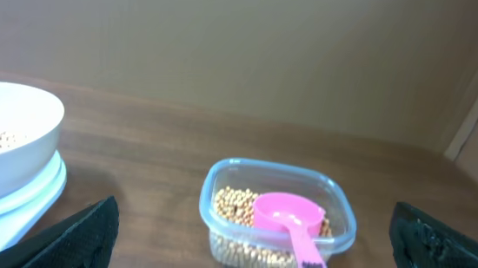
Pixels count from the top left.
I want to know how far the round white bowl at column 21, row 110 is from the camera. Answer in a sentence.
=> The depth at the round white bowl is 338 mm.
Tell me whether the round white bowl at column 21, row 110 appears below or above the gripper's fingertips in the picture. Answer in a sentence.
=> In the picture, the round white bowl at column 21, row 110 is above the gripper's fingertips.
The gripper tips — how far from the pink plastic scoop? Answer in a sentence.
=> The gap from the gripper tips to the pink plastic scoop is around 248 mm.
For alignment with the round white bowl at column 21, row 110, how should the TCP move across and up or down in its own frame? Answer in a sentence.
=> Aligning the claw with the round white bowl at column 21, row 110 in the gripper's frame takes 285 mm left and 68 mm down.
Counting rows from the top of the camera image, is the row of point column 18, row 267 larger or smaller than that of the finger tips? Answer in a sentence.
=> The row number is larger for point column 18, row 267.
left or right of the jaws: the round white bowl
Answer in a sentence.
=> The round white bowl is positioned to the gripper's left.
